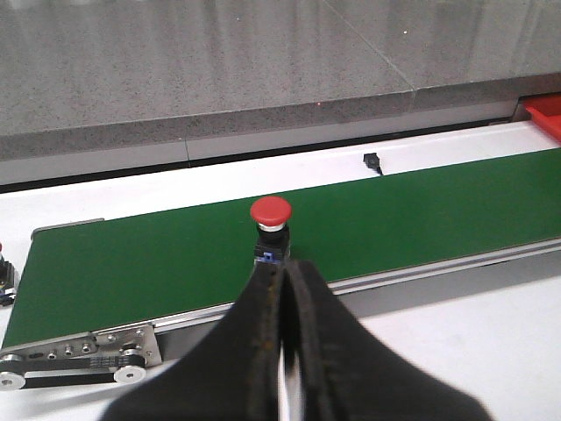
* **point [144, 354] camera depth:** 41.4 centimetres.
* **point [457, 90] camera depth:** 70.6 centimetres.
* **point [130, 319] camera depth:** 39.4 centimetres.
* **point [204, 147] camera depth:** 68.2 centimetres.
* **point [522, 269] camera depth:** 51.9 centimetres.
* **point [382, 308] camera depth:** 48.2 centimetres.
